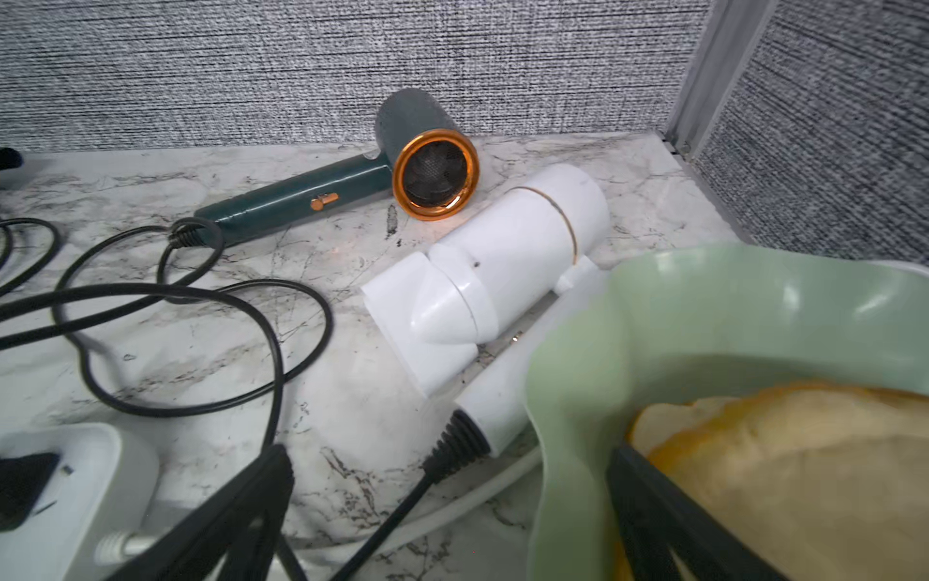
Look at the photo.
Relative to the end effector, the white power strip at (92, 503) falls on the left.
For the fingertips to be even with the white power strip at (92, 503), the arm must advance 2.1 centimeters.
